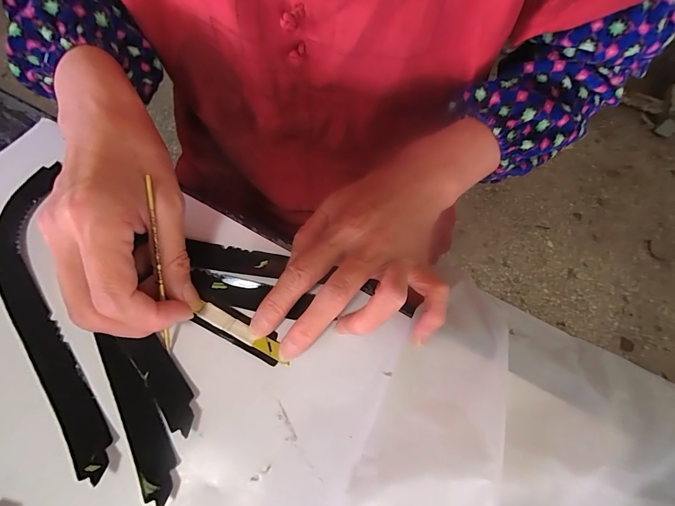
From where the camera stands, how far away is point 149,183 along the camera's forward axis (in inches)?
7.08

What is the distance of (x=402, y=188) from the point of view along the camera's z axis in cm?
23.0

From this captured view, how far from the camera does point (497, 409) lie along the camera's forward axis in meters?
0.19

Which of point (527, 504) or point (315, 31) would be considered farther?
point (315, 31)

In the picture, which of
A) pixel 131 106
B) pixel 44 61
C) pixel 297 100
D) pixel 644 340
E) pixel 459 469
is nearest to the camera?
pixel 459 469

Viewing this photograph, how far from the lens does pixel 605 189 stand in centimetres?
131.4

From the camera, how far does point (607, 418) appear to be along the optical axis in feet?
0.66

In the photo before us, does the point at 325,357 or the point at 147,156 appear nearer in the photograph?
the point at 147,156

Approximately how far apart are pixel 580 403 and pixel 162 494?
0.779 ft

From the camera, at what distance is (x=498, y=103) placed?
25.3 cm

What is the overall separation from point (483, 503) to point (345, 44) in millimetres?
289

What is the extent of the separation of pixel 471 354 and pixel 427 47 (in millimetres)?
217

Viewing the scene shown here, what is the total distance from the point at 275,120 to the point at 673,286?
147.1cm

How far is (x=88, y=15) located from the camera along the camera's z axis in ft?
0.74

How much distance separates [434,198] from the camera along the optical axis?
0.24m

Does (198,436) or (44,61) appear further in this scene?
(44,61)

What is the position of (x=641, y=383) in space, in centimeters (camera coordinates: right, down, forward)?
(21.0, 9.0, 23.7)

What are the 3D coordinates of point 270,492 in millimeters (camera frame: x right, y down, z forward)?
(-36, 127, 181)

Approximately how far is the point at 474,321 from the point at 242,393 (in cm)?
15.4

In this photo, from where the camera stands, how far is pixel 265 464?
0.611ft

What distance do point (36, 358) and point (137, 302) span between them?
8.7 centimetres

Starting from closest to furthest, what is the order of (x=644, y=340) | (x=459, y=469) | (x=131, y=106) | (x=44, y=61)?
(x=459, y=469) < (x=131, y=106) < (x=44, y=61) < (x=644, y=340)

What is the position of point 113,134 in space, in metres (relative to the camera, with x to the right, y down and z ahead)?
(-0.118, -0.062, 0.181)
